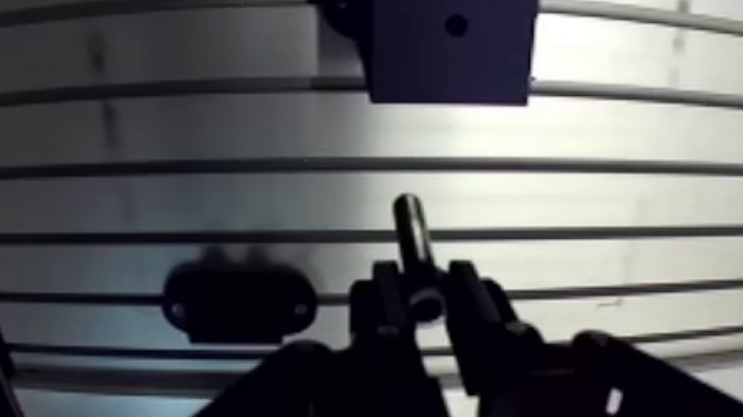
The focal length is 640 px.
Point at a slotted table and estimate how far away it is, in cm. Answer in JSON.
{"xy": [707, 122], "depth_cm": 35.6}
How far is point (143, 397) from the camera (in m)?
0.461
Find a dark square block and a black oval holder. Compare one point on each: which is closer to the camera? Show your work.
Dark square block: at (449, 17), depth ≈ 26.9 cm
Black oval holder: at (240, 303), depth ≈ 41.5 cm
Compare the depths: 26.9 < 41.5
Closer: dark square block
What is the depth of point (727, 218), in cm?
39.3
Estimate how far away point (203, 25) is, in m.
0.334
